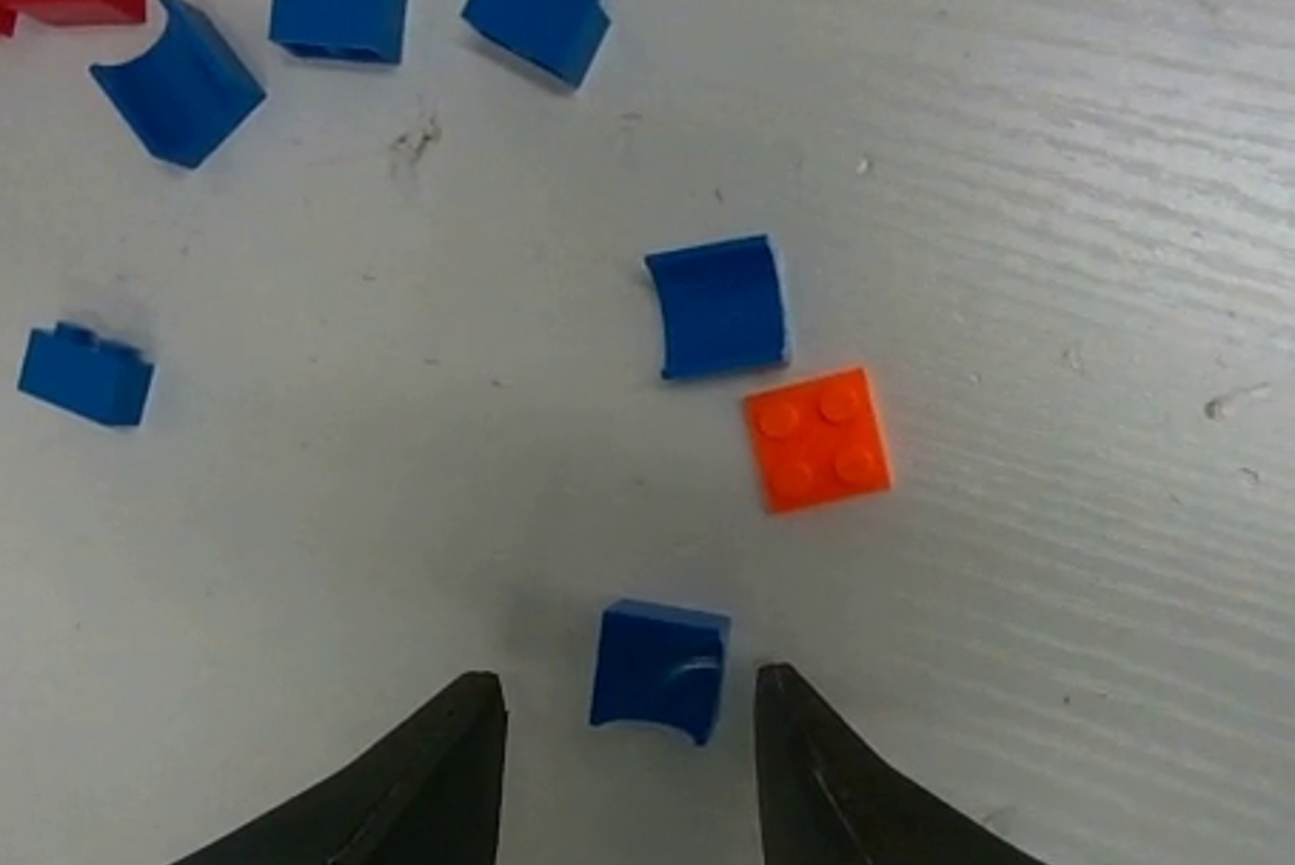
Edge to edge, how wide is the orange brick @ 817,438?
=> About 1.6 cm, judging by the image.
How far from the camera would you say the orange brick @ 817,438 is?
=> Roughly 14.4 cm from the viewpoint.
Quick one: depth of the small blue brick @ 531,12?
=> Depth: 14.2 cm.
What is the true 3D distance from the orange brick @ 817,438 to the small blue brick @ 531,12?
=> Straight line: 6.5 cm.
